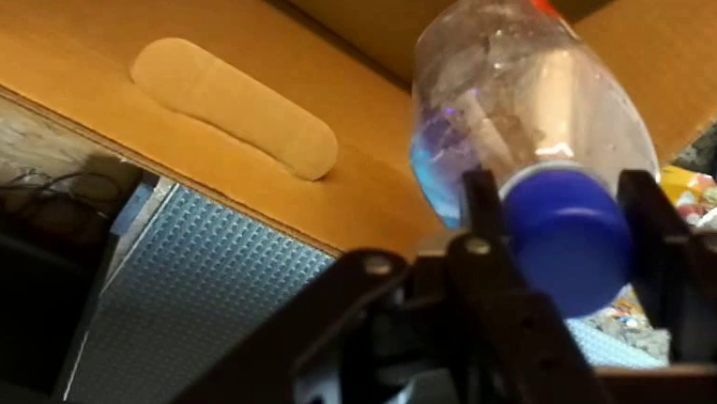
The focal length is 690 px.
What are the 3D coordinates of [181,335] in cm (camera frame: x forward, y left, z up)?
(198.4, 47.7, -36.3)

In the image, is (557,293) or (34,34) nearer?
(557,293)

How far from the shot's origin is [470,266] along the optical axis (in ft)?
0.397

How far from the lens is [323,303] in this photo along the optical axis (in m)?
0.111

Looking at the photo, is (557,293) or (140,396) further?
(140,396)

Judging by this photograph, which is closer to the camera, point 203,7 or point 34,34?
point 34,34

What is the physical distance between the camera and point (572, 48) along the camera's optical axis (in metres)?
0.196

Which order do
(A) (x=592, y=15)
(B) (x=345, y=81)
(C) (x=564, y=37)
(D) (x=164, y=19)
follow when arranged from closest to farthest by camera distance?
(C) (x=564, y=37) < (D) (x=164, y=19) < (A) (x=592, y=15) < (B) (x=345, y=81)

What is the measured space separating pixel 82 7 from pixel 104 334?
175.3cm

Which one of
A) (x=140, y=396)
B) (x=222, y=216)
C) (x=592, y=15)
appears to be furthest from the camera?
(x=140, y=396)

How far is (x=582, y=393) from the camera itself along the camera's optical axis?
81mm

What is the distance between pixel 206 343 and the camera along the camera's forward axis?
6.607 feet

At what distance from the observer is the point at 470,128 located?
185 mm

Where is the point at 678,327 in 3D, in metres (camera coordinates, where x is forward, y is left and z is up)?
(0.128, -0.061, -0.024)

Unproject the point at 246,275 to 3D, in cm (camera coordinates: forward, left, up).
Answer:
(188.1, 29.1, -19.2)

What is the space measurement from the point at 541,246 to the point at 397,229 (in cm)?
22.4

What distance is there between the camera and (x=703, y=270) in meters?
0.116

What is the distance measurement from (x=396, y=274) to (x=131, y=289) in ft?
6.114

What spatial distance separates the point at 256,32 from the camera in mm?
441

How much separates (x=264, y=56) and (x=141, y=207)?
1391 mm

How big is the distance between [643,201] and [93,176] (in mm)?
1706

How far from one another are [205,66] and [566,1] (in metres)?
0.250

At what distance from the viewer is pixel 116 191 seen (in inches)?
68.36
